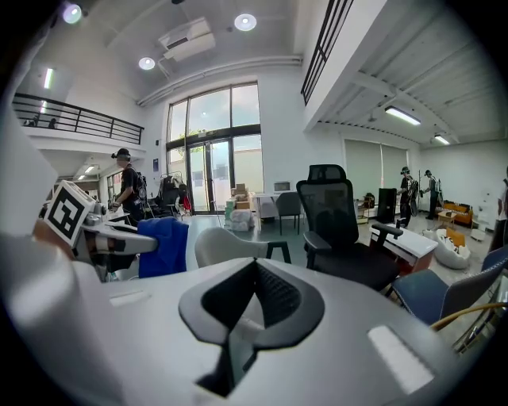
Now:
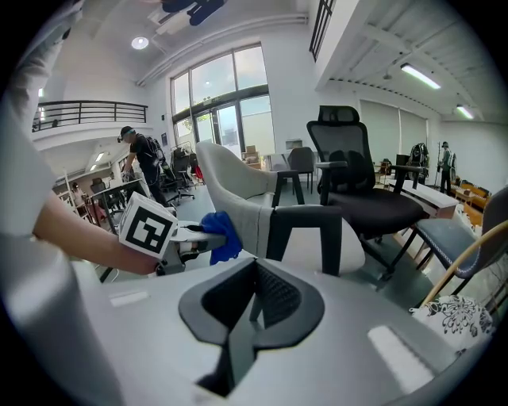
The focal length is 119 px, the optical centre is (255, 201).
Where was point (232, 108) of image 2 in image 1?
[226, 143]
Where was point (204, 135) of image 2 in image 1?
[196, 166]
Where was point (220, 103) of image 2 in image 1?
[214, 137]
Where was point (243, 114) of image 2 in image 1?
[235, 150]
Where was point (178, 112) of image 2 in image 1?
[172, 140]
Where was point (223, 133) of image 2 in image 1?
[214, 167]
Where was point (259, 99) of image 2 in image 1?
[251, 137]
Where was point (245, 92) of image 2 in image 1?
[239, 129]
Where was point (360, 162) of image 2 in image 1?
[344, 220]
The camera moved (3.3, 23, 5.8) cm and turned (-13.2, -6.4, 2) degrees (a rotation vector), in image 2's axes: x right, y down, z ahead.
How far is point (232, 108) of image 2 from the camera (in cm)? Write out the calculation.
In image 1: (226, 143)
Lens distortion: too large to triangulate
Depth ≈ 283.4 cm
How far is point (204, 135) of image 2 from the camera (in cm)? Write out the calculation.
In image 1: (196, 166)
Lens distortion: too large to triangulate
Depth ≈ 327.6 cm
